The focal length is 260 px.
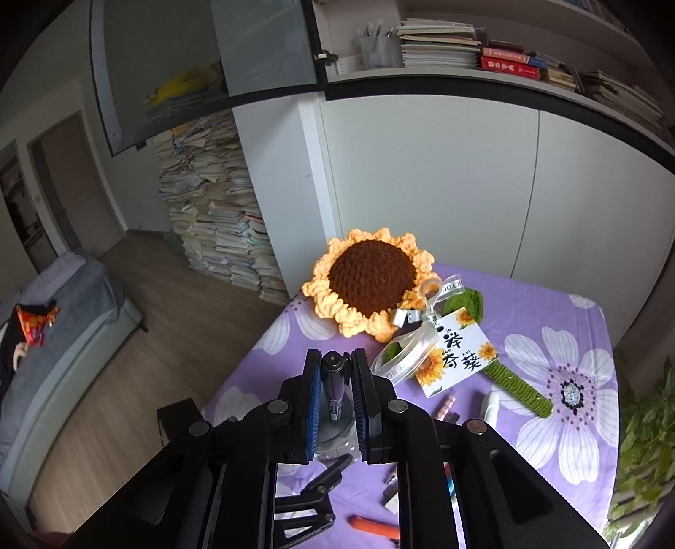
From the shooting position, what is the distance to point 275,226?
31.92 inches

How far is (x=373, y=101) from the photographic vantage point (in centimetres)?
47.9

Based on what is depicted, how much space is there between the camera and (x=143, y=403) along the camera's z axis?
2.756ft

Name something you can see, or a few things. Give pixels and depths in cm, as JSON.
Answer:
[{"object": "pen", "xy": [333, 380], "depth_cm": 11.1}]

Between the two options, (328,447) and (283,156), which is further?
(283,156)

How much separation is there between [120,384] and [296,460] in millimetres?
1431

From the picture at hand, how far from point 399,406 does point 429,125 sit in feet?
1.912

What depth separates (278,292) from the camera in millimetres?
1175

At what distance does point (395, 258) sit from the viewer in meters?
0.372

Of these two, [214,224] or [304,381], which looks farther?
[214,224]

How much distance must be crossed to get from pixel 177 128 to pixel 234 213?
53.9cm

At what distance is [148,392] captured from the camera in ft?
2.881

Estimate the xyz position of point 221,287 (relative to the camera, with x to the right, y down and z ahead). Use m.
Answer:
(-0.641, -0.005, 1.367)

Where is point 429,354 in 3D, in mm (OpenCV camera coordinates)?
(116, 81, 299)

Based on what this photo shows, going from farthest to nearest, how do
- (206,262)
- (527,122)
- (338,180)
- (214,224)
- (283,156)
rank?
(206,262), (214,224), (338,180), (283,156), (527,122)

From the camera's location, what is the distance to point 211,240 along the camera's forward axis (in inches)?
48.64

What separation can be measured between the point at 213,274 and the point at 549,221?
1601 millimetres

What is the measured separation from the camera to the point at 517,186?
450 millimetres
